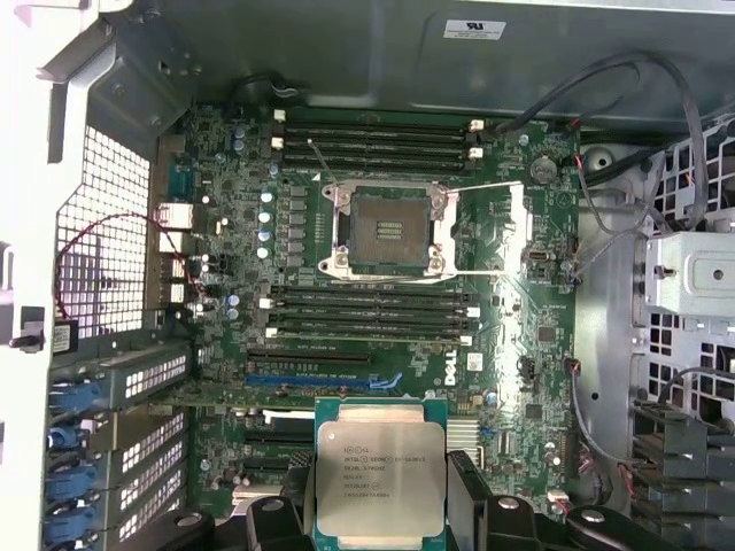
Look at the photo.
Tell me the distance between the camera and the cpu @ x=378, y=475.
14.4 centimeters

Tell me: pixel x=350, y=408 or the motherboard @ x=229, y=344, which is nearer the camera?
pixel x=350, y=408

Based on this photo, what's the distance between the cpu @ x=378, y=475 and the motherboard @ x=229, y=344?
22.2 centimeters

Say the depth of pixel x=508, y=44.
24.6 centimeters

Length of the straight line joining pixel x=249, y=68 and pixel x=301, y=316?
17.1 centimeters

